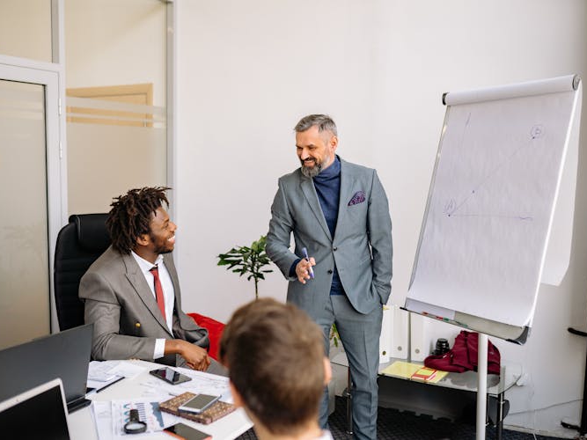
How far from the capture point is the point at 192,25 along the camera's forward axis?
4.31m

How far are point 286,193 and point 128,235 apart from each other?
30.0 inches

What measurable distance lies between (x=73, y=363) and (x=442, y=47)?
8.79ft

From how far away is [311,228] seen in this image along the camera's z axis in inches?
109

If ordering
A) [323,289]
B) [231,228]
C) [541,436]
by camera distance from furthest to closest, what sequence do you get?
[231,228] > [541,436] > [323,289]

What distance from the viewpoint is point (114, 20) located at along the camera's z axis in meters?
3.94

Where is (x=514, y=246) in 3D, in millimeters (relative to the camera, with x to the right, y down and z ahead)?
(847, 103, 2341)

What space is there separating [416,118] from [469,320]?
151 cm

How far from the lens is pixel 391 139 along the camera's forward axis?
3.65 metres

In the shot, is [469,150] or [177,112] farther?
[177,112]

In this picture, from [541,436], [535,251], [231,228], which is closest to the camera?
[535,251]

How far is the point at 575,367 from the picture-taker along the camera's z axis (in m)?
3.26

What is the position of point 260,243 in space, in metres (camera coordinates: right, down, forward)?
(-0.20, 0.14, 3.68)

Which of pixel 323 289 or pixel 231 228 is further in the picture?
pixel 231 228

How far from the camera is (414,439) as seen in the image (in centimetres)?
323

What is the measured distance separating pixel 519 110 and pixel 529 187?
0.34m

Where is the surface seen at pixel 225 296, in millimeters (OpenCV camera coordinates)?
(-480, 539, 4325)

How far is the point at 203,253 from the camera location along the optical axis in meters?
4.39

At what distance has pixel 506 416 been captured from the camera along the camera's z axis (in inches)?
135

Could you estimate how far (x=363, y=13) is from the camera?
3701mm

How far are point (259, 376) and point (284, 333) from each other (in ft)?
0.27

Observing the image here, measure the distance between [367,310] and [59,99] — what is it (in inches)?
83.7

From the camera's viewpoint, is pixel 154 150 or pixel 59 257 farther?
pixel 154 150
